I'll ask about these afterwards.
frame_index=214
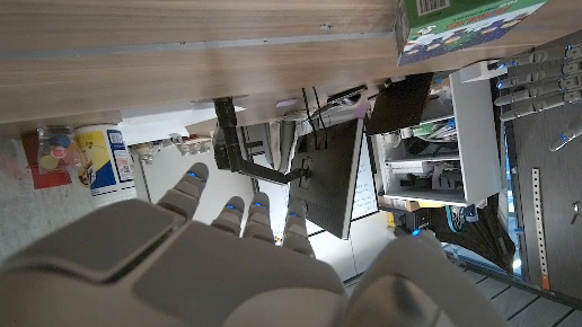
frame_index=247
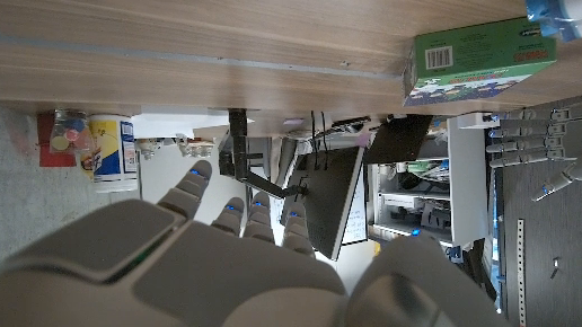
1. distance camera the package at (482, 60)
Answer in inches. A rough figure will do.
12
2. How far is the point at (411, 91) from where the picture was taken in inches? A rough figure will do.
15
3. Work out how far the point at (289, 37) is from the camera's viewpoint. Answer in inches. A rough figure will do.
13
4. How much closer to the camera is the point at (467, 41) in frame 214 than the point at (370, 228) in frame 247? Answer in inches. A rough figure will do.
95
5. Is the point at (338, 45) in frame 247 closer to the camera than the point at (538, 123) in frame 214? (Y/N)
Y
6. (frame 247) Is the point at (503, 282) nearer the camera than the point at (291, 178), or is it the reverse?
point at (291, 178)
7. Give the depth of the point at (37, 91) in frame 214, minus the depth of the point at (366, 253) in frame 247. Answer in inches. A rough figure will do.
-96
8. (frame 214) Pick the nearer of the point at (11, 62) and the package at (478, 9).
package at (478, 9)
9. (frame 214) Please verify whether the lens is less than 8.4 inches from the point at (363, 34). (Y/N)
N
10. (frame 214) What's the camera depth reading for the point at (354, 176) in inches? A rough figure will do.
31
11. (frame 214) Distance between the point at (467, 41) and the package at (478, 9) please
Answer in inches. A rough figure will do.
5
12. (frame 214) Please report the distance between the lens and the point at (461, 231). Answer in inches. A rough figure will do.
93
